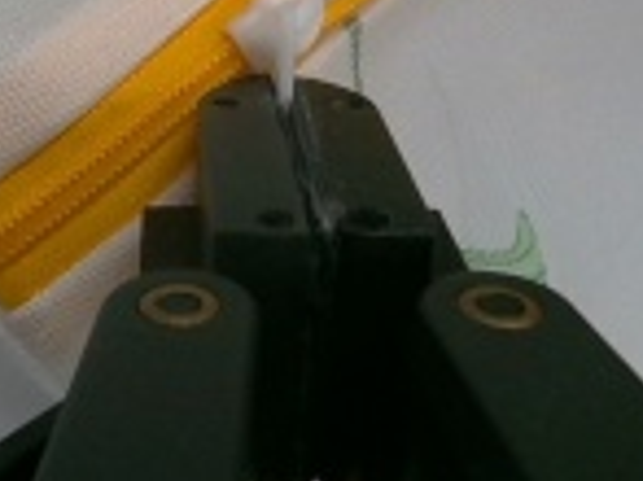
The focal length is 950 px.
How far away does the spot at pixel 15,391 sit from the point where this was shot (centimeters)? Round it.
12cm
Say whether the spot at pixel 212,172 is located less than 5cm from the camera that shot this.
no
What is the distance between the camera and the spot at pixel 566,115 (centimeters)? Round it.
20cm
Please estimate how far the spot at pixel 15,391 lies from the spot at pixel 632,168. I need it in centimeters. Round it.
14cm
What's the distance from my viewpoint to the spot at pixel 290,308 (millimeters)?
84mm
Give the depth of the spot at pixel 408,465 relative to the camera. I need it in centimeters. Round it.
8cm
